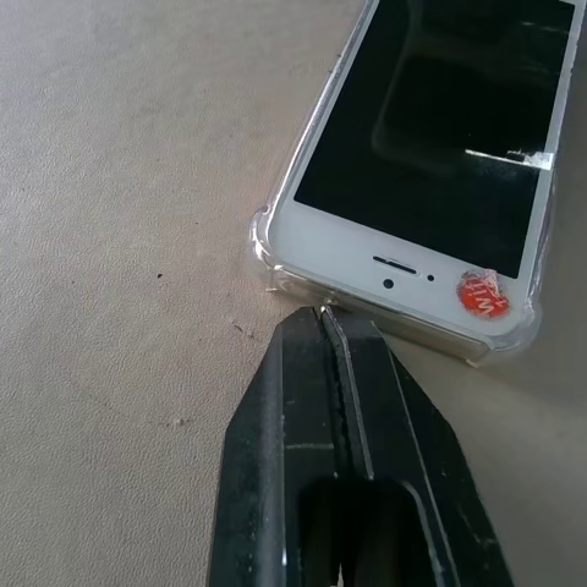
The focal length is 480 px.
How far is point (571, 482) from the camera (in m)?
0.090
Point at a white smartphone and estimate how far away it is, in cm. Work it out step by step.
Pixel: (415, 188)
Opposite edges: (308, 125), (552, 172)
Span in the image = sqrt((552 - 308)**2 + (172 - 125)**2) = 248 px
Actual span ~ 5.7 cm
Depth = focal length * actual span / span in the image = 480 * 5.7 / 248 = 11.0 cm
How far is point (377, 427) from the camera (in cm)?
6.0
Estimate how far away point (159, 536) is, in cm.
8.6
